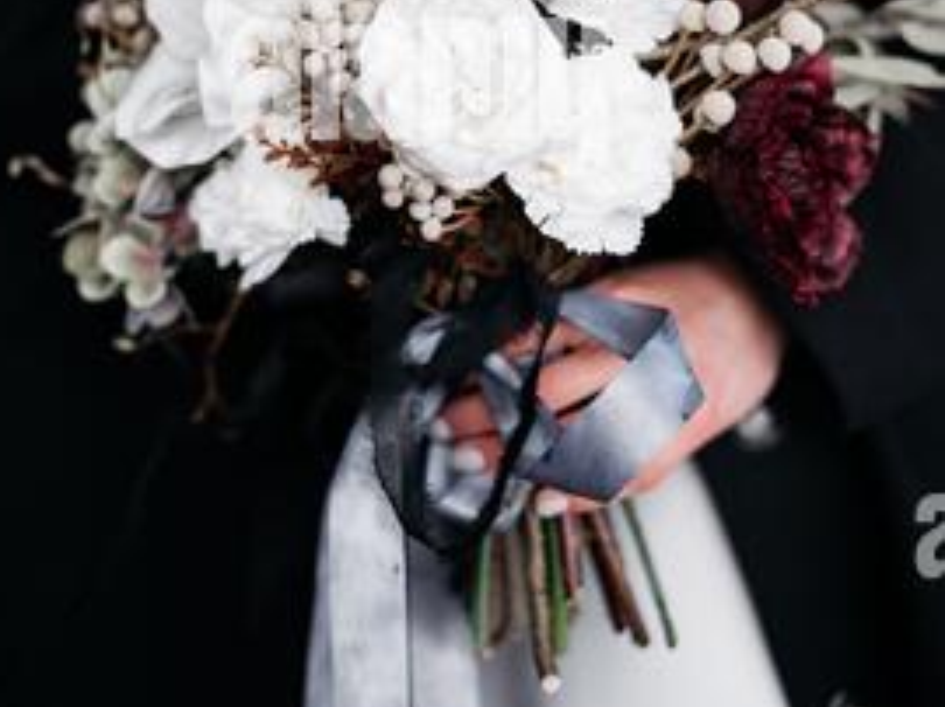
1. delta depth pixel x=708, y=582 vs pixel x=498, y=43?
0.206 metres
2. What depth does the camera see the white dress at?
1.150 metres
3. Please verify whether the lens is less than 0.88 metres from pixel x=883, y=267. Write 1 for yes and 0 for no.
0
4. Check whether the distance from the camera to the burgundy flower at x=796, y=176 exceeds 2 metres. Write 1 for yes and 0 for no.
0
